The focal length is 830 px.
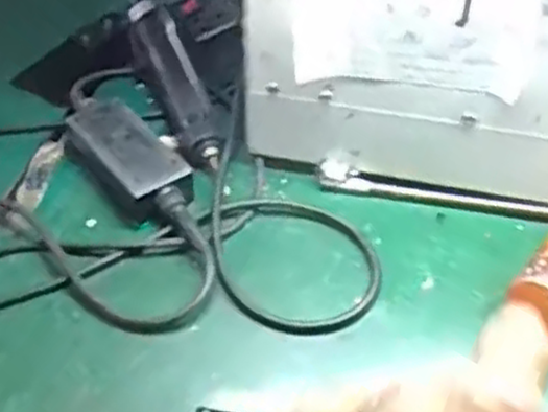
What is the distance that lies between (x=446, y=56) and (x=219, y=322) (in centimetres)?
22.7

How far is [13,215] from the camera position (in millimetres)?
618

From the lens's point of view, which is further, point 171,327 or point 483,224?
point 483,224

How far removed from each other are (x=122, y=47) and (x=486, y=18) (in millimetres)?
334

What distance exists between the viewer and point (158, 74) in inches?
27.36

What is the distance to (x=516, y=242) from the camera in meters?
0.60

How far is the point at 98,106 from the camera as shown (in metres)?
0.67

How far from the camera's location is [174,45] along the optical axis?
700mm

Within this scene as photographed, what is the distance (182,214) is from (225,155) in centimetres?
6.9

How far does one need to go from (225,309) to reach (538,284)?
0.646 ft

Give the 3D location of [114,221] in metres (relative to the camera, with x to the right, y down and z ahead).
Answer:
(-0.119, 0.011, 0.619)

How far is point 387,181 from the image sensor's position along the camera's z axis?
25.35 inches

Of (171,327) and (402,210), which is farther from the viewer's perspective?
(402,210)

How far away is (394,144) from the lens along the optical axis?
2.025ft

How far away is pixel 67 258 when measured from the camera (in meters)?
0.59

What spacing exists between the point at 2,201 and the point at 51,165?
0.160 feet

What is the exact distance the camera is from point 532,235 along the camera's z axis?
59.8 centimetres

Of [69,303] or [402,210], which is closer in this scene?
[69,303]

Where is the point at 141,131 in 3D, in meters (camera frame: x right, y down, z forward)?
(-0.103, -0.058, 0.643)

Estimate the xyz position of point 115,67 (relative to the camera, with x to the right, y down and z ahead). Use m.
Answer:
(-0.137, -0.119, 0.711)
